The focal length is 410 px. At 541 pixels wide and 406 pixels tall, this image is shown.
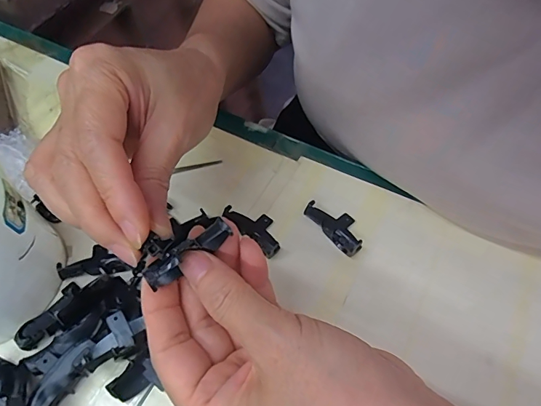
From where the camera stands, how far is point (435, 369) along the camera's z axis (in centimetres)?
21.3

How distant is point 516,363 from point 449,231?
0.264 ft

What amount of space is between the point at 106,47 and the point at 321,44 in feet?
0.500

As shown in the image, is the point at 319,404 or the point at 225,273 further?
the point at 225,273

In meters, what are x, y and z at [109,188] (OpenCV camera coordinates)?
(-0.063, -0.006, 0.163)

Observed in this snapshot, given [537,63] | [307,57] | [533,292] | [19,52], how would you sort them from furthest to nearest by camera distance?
[19,52] → [307,57] → [533,292] → [537,63]

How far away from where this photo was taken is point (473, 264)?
0.247 m

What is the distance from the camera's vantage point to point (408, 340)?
0.223 metres

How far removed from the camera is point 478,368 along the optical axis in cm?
21.3

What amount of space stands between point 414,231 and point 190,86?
0.526 ft

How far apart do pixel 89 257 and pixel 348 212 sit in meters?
0.167

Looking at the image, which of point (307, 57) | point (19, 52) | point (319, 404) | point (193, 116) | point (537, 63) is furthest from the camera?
point (19, 52)

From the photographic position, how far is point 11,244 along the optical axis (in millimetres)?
205

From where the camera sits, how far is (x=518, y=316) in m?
0.227

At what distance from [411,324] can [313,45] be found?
0.194 metres

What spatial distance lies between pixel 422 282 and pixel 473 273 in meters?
0.030

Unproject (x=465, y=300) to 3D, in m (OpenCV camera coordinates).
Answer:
(0.111, 0.055, 0.236)

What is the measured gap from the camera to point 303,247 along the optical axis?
0.257 metres

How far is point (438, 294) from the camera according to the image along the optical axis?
0.238 metres

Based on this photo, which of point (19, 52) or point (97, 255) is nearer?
point (97, 255)

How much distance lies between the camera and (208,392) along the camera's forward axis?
0.161m

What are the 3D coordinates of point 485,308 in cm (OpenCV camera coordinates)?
(12.0, 5.9, 23.1)
